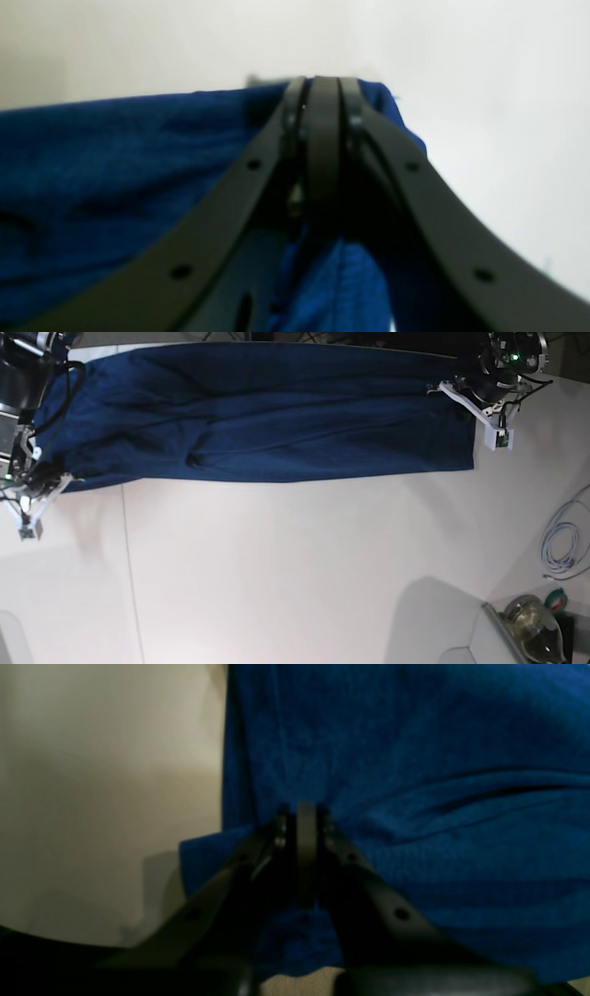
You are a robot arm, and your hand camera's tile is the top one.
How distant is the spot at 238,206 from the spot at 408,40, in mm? 82 millimetres
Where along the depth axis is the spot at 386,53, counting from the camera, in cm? 12.0 centimetres
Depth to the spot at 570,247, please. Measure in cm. 14.4 centimetres
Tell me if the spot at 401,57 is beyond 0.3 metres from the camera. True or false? False
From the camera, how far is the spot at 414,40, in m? 0.119 metres
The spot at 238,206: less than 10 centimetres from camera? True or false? True
